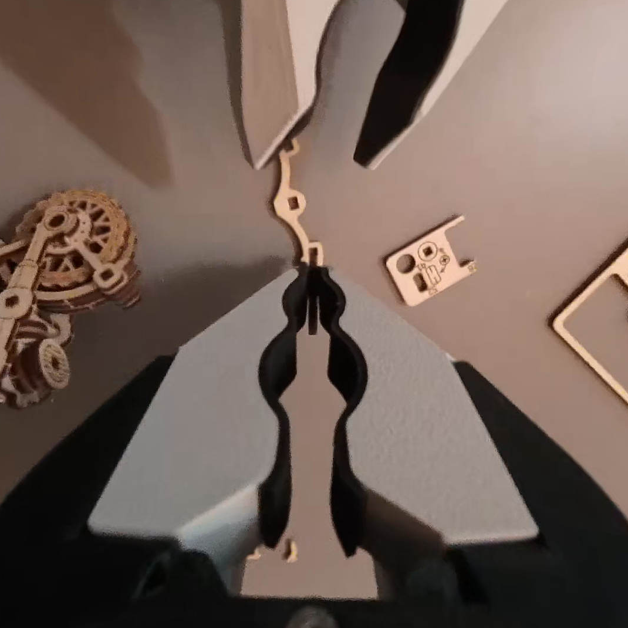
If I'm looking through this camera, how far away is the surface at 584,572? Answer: 0.060 m.
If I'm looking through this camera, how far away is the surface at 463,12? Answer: 0.102 m.
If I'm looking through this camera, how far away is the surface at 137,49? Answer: 0.140 m.
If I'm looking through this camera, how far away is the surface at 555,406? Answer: 0.207 m.
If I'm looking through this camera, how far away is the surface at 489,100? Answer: 0.159 m.
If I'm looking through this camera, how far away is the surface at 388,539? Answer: 0.070 m.
